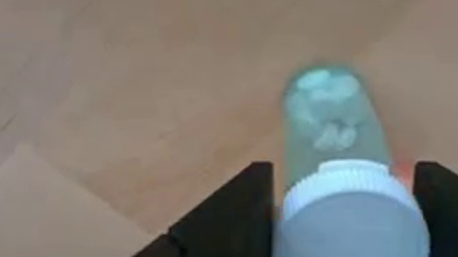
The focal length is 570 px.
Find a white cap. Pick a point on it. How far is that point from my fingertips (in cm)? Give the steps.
Where the fingertips would meet: pixel (353, 191), depth ≈ 11.0 cm
White cap: pixel (353, 235), depth ≈ 8.9 cm
Forward = object depth − fingertip depth = 8.9 − 11.0 = -2.1 cm
Right of the fingertips ≈ -0.2 cm
Down from the fingertips ≈ 0.3 cm
Distance = √(forward² + right² + down²) = √((-2.1)² + (-0.2)² + 0.3²) = 2.1 cm
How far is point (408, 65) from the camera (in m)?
0.151
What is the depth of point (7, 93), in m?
0.148
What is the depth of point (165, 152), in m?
0.158
